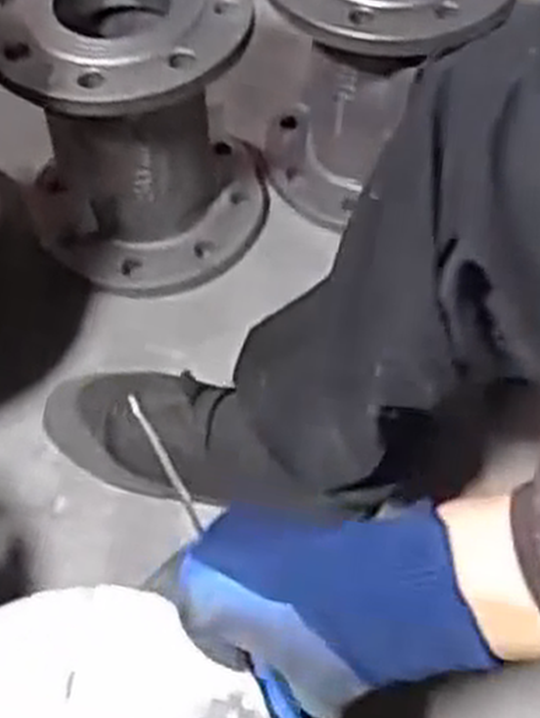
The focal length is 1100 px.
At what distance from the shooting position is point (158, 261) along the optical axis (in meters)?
0.908

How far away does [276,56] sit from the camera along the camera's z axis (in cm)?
108.5

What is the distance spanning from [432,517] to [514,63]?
0.171 metres

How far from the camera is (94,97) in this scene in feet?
2.384

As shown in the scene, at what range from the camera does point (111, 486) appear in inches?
31.21

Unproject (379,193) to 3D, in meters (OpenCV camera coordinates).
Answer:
(0.051, -0.078, 0.506)

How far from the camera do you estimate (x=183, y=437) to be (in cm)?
73.1

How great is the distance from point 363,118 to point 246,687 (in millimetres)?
547

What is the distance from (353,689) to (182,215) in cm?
55.0

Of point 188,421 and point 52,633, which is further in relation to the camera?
point 188,421

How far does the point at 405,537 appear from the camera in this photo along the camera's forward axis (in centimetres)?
40.7

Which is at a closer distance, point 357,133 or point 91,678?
point 91,678

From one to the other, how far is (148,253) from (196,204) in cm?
5.6

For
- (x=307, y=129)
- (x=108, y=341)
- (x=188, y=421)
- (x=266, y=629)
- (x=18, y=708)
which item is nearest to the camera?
(x=266, y=629)

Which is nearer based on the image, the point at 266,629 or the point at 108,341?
the point at 266,629

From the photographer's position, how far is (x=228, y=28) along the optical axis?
0.748m

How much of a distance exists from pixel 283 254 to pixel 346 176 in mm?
95

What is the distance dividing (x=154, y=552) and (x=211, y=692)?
0.311 metres

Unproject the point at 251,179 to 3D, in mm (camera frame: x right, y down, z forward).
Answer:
(-17, -160, 965)

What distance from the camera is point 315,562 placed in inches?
16.38

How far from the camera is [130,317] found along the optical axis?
0.891 m

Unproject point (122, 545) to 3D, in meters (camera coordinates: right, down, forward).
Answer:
(-0.103, 0.130, 0.784)

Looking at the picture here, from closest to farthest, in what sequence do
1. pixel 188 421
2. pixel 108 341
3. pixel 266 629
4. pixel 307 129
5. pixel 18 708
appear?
pixel 266 629, pixel 18 708, pixel 188 421, pixel 108 341, pixel 307 129
